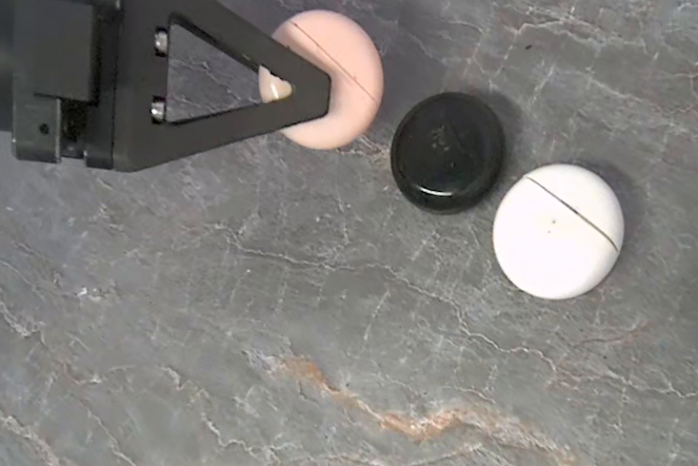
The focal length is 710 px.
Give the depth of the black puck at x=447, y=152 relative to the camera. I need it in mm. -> I'd estimate 294 mm.
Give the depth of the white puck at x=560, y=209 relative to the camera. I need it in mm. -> I'd estimate 271 mm.
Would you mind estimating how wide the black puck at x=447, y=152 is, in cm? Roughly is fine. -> roughly 5 cm
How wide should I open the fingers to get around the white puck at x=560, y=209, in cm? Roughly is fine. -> My estimate is 5 cm.
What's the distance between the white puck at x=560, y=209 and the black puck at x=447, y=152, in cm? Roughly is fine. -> Close to 5 cm.
